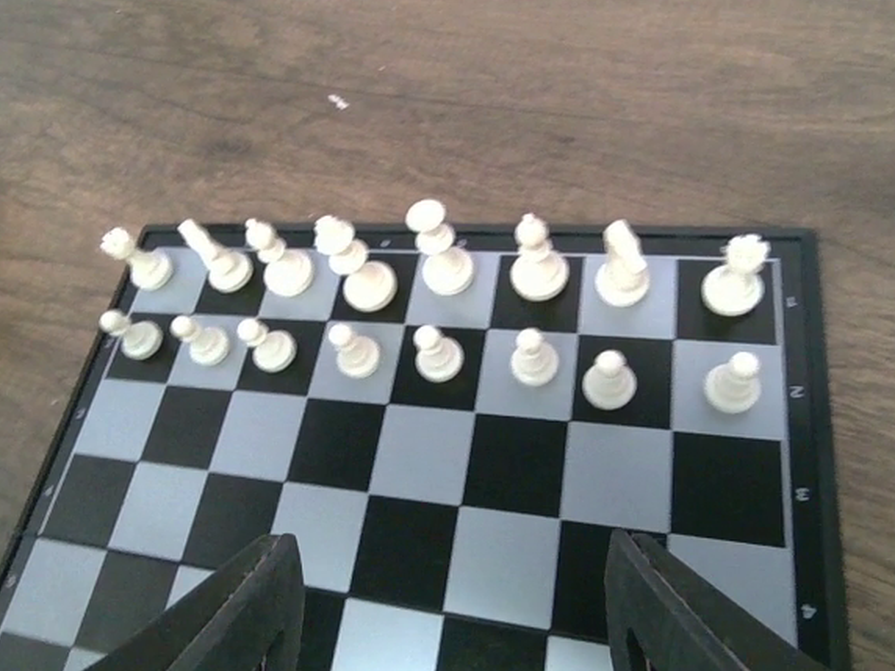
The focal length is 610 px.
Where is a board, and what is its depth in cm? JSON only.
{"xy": [451, 509], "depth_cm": 19.6}
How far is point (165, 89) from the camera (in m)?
0.354
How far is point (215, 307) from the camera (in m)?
0.253
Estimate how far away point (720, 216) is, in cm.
23.7
